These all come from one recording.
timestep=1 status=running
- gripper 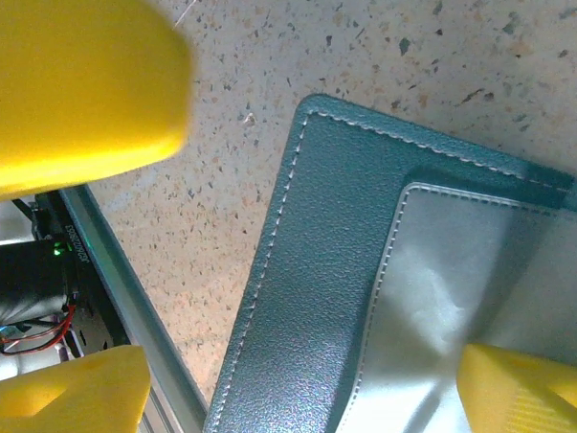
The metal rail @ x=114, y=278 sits 28.0 centimeters from the camera.
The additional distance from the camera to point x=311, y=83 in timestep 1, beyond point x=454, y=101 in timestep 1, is 3.2 centimeters.
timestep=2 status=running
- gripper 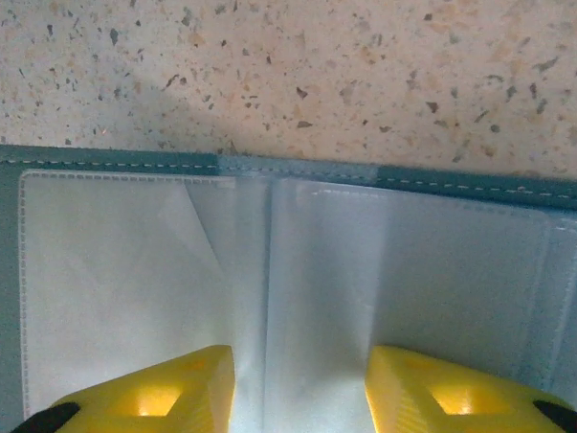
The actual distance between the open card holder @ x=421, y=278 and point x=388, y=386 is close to 2.4 centimeters.
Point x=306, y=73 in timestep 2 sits 9.1 centimeters from the camera.
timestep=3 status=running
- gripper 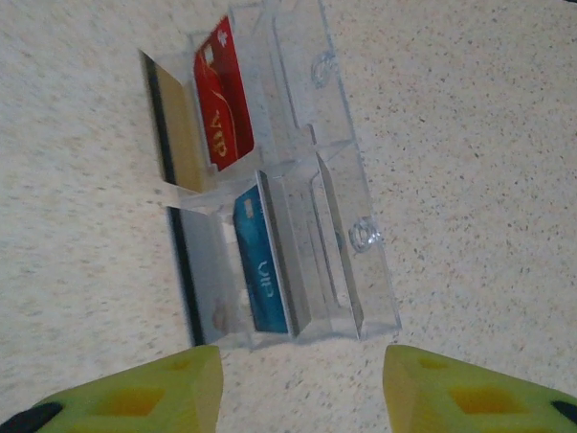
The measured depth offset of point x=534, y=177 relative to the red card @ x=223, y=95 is 10.1 centimeters.
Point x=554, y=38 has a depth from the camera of 36.6 centimeters.
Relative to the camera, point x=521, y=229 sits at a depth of 32.0 centimeters.
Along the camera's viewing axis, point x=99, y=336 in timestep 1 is 28.2 centimeters out.
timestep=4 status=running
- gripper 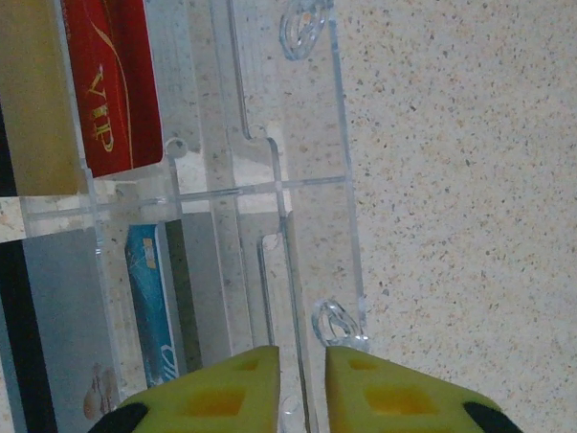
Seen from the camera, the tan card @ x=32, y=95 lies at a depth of 14.1 centimeters.
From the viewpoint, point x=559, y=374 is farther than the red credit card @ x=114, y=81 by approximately 17.9 centimeters.
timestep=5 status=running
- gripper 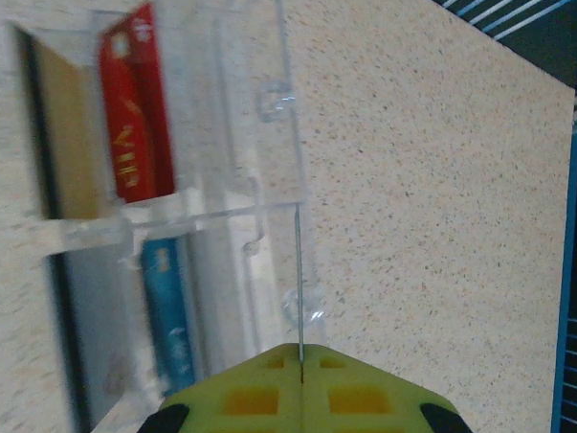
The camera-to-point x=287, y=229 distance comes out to 26.7 centimeters.
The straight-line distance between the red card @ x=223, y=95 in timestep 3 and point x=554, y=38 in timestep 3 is 34.8 centimeters.
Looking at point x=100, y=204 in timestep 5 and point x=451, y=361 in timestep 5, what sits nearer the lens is point x=100, y=204 in timestep 5.
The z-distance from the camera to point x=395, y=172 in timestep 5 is 31.3 centimeters.
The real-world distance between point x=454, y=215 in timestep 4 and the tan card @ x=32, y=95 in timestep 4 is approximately 23.8 centimeters.
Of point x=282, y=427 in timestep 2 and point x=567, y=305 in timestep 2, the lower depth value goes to point x=567, y=305 in timestep 2.
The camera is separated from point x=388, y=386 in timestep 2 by 7.6 centimeters.
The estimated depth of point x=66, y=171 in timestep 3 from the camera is 26.0 centimeters.
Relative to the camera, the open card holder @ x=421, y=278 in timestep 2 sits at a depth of 8.2 centimeters.
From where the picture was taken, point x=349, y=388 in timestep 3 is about 26.9 centimeters away.
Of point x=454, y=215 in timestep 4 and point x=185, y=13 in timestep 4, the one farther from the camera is point x=454, y=215 in timestep 4.
